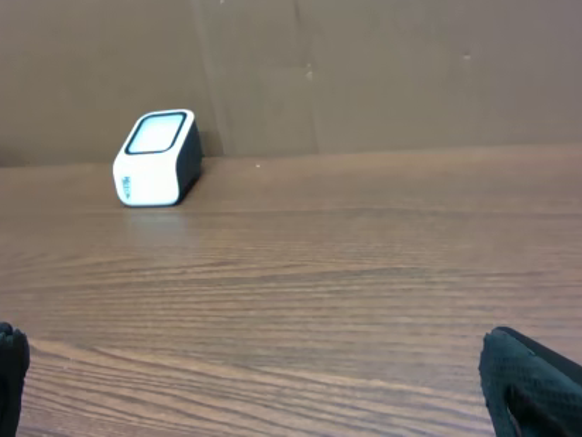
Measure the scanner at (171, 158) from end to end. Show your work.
Physical size ≈ 11.4 cm
Edges: (116, 158), (202, 158)
Size in pixels = 202 - 116 = 86 px
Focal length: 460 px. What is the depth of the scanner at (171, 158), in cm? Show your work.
Depth = focal length × physical size / size in pixels = 460 × 11.4 / 86 = 61.0 cm
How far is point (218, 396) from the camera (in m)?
0.308
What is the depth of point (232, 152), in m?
0.698
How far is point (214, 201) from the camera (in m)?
0.570
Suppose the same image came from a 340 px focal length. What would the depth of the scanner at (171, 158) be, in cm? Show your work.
Depth = focal length × physical size / size in pixels = 340 × 11.4 / 86 = 45.1 cm
